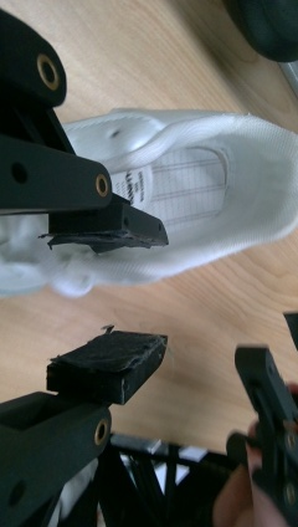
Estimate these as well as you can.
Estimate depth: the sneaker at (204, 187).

Around 19.1 cm

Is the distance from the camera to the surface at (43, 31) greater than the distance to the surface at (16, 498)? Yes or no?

Yes

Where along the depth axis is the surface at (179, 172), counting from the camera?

Around 18.9 cm

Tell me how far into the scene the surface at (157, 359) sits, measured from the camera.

Around 9.6 cm

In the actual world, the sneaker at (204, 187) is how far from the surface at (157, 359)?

Around 13.4 cm

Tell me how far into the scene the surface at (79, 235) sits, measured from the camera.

Around 8.0 cm

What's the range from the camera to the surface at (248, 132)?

Around 14.9 cm

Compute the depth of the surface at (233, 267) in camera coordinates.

Around 26.8 cm

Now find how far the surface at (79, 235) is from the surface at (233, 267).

Around 21.5 cm

